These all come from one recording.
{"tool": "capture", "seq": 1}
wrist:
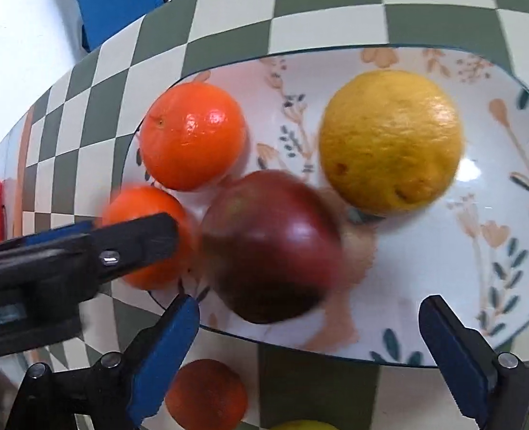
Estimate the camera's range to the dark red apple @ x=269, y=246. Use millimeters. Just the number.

116

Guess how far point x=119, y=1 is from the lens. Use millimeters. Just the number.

607

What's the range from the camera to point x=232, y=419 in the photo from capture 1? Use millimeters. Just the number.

154

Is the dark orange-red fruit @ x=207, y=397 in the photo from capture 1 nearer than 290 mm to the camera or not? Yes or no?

Yes.

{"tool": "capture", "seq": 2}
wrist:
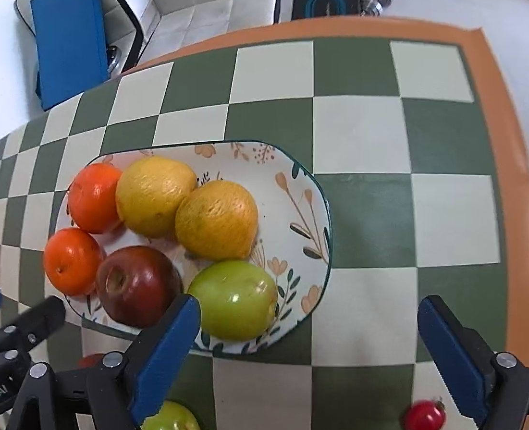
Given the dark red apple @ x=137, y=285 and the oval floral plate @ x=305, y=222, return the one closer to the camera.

dark red apple

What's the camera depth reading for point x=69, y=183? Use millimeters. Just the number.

311

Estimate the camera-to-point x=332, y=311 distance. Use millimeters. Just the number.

211

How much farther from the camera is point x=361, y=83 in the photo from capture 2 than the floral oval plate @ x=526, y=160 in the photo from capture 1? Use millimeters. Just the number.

145

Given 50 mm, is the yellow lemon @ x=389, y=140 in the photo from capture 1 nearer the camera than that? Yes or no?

No.

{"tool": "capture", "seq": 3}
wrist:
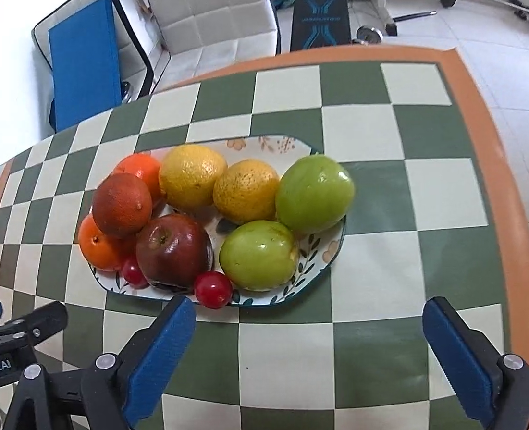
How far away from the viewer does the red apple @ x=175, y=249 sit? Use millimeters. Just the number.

220

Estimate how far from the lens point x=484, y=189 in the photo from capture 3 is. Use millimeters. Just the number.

237

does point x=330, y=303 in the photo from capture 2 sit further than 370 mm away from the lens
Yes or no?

No.

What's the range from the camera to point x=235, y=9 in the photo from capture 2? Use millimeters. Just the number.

732

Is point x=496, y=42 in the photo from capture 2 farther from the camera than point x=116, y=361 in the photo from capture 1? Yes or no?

Yes.

